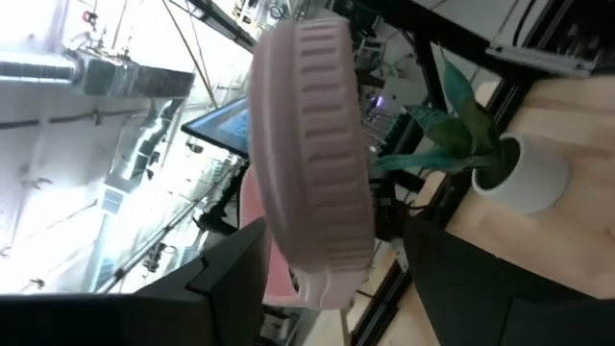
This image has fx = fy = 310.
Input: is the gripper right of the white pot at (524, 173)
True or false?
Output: False
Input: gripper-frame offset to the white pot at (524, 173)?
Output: 267 mm to the right / 78 mm down / 282 mm forward
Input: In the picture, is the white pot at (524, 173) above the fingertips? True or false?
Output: True
